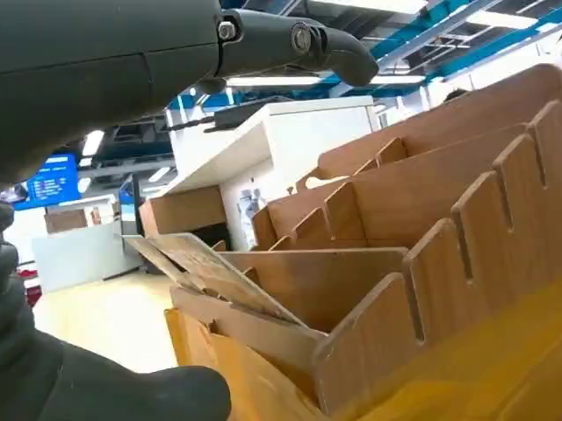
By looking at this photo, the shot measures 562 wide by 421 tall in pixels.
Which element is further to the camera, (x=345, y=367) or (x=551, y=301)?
(x=551, y=301)

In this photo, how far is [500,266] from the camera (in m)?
0.121

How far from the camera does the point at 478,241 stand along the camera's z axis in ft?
0.382

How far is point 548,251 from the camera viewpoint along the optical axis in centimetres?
13.3

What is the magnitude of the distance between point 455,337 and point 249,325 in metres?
0.067

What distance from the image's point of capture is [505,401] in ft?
0.389

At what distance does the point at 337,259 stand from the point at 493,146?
3.17 inches

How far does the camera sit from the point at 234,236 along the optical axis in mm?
1098

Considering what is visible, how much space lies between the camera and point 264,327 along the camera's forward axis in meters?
0.125

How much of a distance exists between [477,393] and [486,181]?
0.064 m

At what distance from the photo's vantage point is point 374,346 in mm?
98

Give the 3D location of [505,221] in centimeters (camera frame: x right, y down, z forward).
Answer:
(7.2, 0.4, 12.3)

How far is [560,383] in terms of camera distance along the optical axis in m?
0.132

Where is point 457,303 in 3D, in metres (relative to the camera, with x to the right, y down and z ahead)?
(0.052, 0.027, 0.112)

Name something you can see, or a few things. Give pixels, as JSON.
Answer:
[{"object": "cards", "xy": [205, 271]}]

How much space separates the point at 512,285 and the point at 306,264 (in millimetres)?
69
